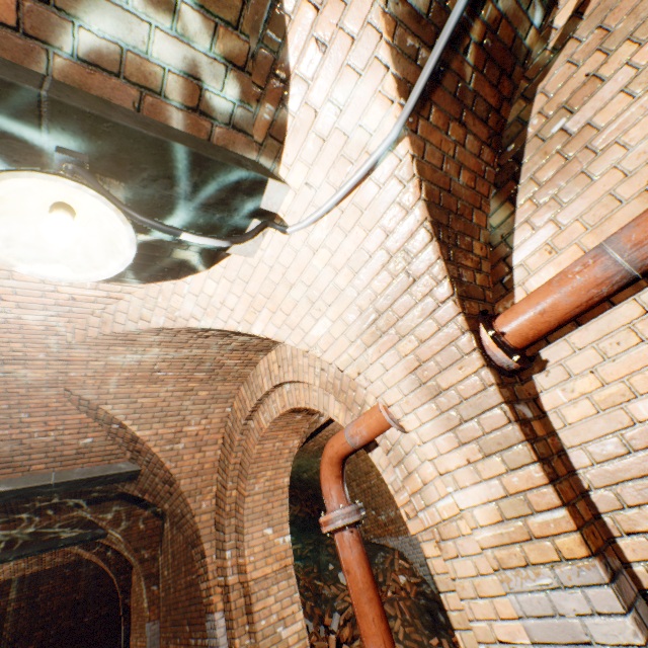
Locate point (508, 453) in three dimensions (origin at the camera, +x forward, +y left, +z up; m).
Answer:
(1.56, -0.89, -0.62)

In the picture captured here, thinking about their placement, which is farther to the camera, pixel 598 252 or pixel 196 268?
pixel 196 268

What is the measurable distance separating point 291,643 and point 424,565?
5104 mm

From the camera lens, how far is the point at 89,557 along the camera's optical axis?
10.9 m

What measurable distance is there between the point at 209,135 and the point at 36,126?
677mm

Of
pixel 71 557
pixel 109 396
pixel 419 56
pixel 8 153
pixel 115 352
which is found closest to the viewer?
pixel 8 153

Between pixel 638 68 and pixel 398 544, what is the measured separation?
9.95m

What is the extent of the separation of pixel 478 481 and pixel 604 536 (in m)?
0.52

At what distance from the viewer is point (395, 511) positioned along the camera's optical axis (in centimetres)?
866

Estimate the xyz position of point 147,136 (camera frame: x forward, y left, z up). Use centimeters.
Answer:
(142, 77, 82)

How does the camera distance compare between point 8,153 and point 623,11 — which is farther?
point 623,11

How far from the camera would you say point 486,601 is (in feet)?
5.64

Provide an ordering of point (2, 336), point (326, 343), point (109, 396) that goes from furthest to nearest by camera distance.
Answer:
point (109, 396), point (2, 336), point (326, 343)

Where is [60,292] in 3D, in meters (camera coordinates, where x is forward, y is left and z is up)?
(2.37, 1.93, 0.23)

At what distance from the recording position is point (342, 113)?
5.11 feet

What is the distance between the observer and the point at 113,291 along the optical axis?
97.7 inches

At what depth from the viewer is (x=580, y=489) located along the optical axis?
152 centimetres

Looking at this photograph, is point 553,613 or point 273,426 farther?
point 273,426

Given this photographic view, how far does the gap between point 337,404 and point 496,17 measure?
2.80m

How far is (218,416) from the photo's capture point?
189 inches

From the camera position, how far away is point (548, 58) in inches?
70.5

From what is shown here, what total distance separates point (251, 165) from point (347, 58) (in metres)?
0.66

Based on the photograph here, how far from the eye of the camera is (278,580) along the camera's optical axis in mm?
4430
